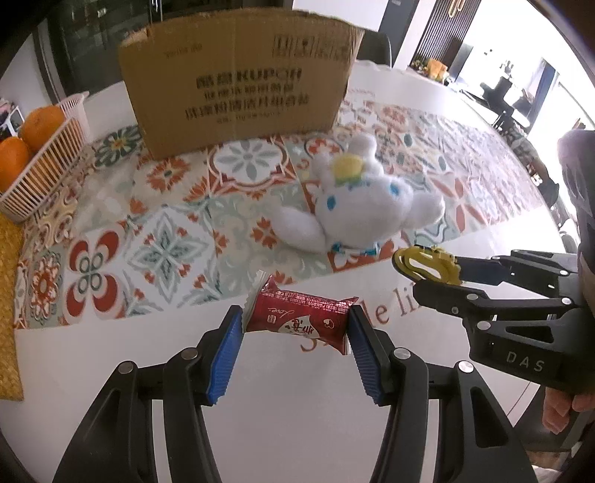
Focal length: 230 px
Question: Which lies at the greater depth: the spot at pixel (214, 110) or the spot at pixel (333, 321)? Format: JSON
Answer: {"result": "spot at pixel (214, 110)"}

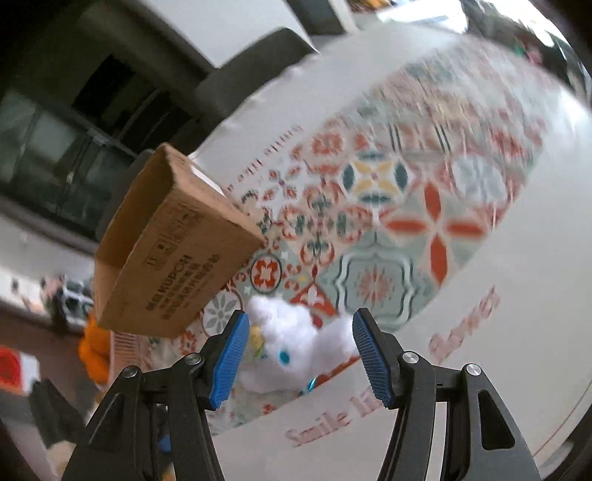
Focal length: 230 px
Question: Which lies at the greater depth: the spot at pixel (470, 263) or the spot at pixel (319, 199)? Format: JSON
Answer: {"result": "spot at pixel (319, 199)"}

